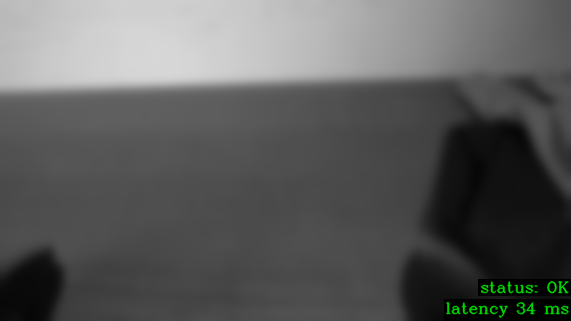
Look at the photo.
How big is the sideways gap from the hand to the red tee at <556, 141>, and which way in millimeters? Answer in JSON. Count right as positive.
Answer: {"right_mm": 312}
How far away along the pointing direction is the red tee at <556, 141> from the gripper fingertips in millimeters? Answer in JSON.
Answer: {"result_mm": 249}
